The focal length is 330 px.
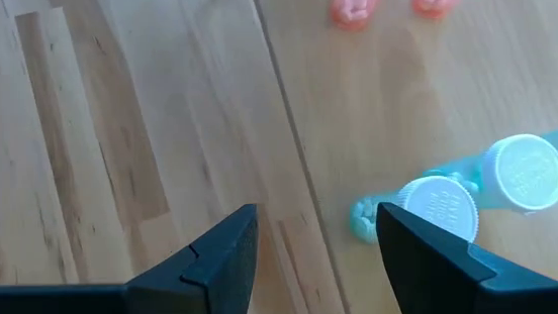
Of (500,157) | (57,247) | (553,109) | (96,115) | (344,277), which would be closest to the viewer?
(500,157)

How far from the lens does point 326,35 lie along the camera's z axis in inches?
7.06

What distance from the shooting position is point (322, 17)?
0.181 metres

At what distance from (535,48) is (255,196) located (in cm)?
23.1

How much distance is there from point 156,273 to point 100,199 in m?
0.267

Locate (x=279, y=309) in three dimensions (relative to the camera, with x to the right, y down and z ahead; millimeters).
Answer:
(1, 134, 286)

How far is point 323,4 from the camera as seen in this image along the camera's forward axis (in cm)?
18.3

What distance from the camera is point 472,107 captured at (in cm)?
17.6

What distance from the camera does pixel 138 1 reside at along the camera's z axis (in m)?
0.331

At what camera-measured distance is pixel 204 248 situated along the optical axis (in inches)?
2.84

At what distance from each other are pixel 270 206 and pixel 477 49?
0.660 feet

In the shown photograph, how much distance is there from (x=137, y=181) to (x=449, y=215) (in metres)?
0.267

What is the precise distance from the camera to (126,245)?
287 mm

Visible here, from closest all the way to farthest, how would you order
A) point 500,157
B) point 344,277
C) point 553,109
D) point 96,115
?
point 500,157, point 344,277, point 553,109, point 96,115

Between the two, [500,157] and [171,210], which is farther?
[171,210]

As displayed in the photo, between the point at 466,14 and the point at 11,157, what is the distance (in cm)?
37.1

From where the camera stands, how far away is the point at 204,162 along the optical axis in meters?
0.305

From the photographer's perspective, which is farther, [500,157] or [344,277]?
[344,277]

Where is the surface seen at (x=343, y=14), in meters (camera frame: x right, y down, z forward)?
(0.034, -0.076, 0.175)

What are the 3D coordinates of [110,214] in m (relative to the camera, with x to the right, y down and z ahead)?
(-0.147, 0.051, 0.291)

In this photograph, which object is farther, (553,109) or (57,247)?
(57,247)

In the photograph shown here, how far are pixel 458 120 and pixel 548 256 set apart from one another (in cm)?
8.5

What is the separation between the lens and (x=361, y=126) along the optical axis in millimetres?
171
